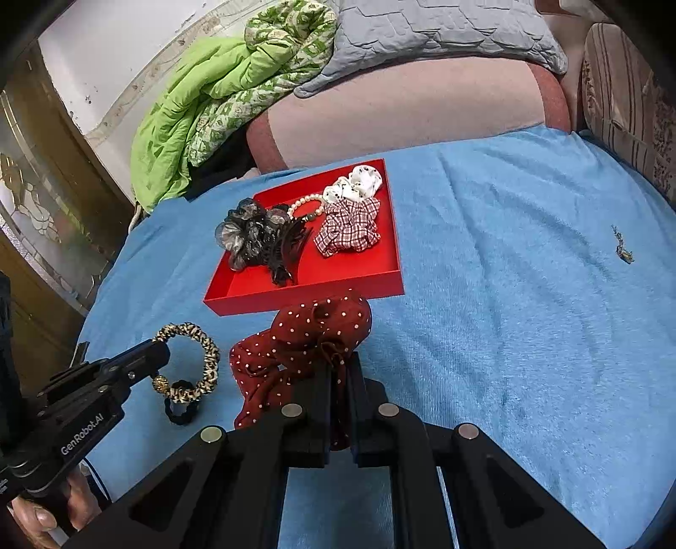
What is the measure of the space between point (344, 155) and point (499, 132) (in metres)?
0.352

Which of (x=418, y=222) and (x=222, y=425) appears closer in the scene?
(x=222, y=425)

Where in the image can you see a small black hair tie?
(182,412)

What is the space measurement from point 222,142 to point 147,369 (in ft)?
2.082

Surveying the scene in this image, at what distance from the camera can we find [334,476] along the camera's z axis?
0.526 ft

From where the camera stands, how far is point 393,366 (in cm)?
20.5

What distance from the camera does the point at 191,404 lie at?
0.236 metres

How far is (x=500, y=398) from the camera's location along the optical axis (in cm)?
15.4

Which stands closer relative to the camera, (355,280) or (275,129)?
(355,280)

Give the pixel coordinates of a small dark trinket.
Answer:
(622, 251)

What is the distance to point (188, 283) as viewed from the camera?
1.278ft

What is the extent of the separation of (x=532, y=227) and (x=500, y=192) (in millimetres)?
78

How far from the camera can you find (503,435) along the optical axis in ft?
0.439

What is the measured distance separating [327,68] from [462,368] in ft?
1.869

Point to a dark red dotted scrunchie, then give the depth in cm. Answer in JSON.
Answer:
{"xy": [304, 338], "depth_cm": 11.7}

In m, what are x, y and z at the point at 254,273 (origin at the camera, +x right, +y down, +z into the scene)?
(-0.108, -0.026, 0.343)

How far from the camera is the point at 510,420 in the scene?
0.139 m

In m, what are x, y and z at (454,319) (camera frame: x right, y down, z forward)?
(0.107, 0.025, 0.211)

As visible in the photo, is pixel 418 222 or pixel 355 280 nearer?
pixel 355 280

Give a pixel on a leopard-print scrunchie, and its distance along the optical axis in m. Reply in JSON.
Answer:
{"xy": [198, 362], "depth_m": 0.278}

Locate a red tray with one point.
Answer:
(237, 295)

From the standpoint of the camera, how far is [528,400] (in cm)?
14.2
